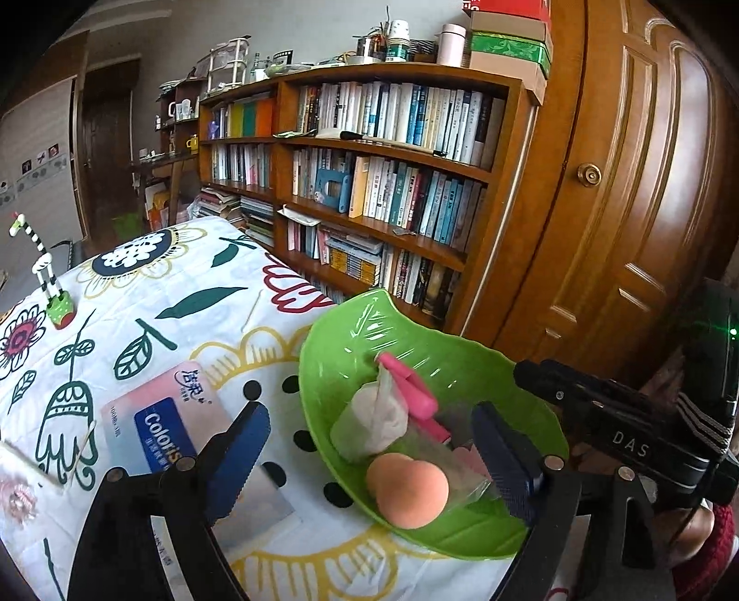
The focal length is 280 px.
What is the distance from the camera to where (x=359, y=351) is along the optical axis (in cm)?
24.4

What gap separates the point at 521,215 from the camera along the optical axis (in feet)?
2.44

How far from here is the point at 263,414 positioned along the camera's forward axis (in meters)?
0.10

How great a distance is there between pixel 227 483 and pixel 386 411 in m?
0.11

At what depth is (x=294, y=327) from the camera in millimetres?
277

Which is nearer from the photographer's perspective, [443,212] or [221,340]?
[221,340]

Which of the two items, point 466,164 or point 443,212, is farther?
point 443,212

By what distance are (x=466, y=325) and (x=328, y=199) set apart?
70.4cm

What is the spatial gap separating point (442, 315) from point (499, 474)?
86.8 cm

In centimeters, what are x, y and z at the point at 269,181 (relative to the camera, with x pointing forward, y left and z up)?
(110.3, 45.8, 64.7)

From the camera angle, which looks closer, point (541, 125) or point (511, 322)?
point (541, 125)

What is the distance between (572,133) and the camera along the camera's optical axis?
20.07 inches

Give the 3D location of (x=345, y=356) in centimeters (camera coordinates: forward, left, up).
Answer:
(23.4, 2.2, -2.5)

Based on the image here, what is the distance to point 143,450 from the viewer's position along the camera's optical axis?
11.0 centimetres

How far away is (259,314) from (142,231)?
2727mm

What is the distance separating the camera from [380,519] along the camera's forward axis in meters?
0.12

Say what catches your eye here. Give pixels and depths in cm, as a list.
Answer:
- green leaf-shaped bowl [462,370]: 24.7 cm
- full bookcase [393,185]: 80.3 cm
- flowered tablecloth [194,296]: 28.6 cm
- orange beauty sponge [409,490]: 12.2 cm
- pink tissue pack [162,421]: 12.7 cm
- white pouch [370,421]: 15.6 cm

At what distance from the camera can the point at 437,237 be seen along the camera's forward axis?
811 mm
